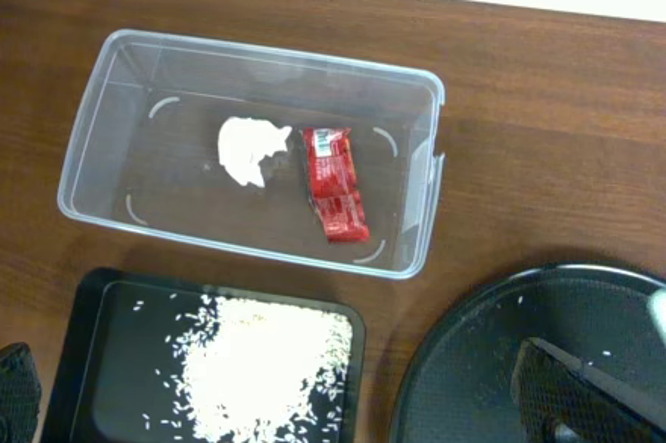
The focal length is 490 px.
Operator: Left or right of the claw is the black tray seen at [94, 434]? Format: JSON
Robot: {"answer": "left"}
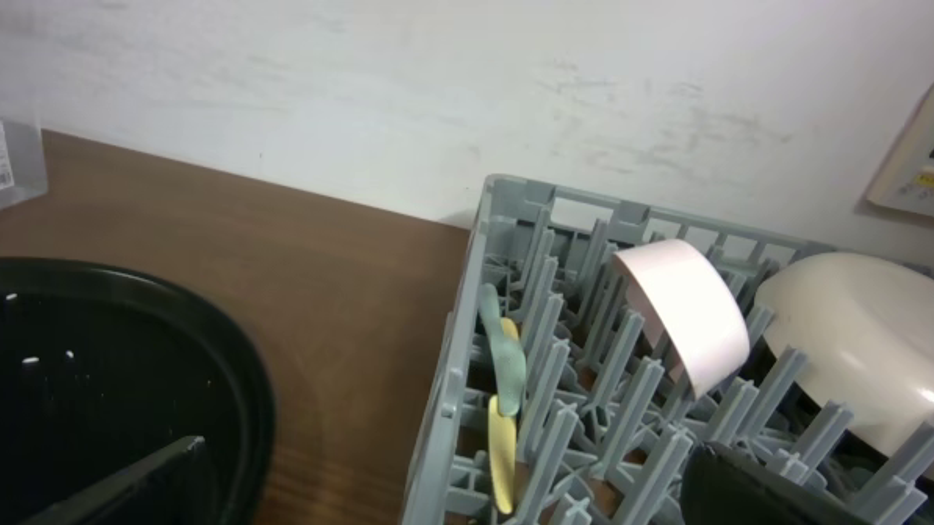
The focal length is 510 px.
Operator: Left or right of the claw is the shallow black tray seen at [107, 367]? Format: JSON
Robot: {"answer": "left"}
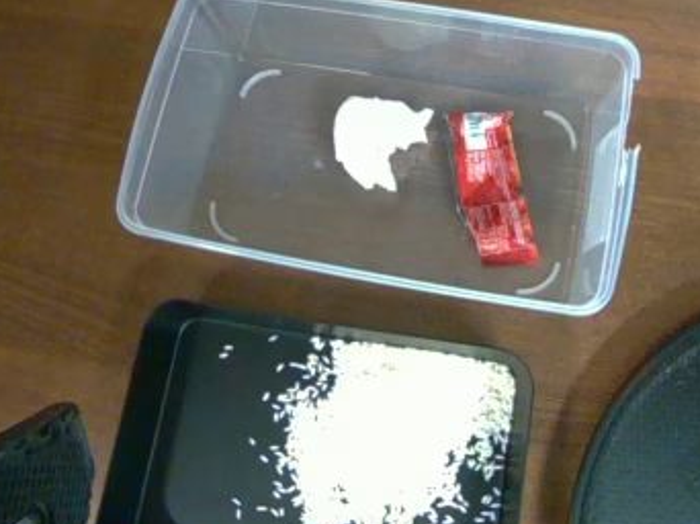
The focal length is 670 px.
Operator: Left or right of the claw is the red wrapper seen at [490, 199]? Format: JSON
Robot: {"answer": "right"}
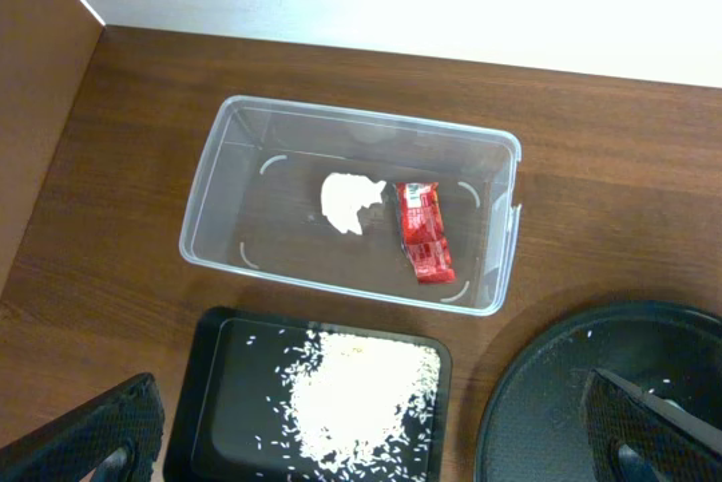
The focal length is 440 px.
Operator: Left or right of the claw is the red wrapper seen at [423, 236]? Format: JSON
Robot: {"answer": "right"}
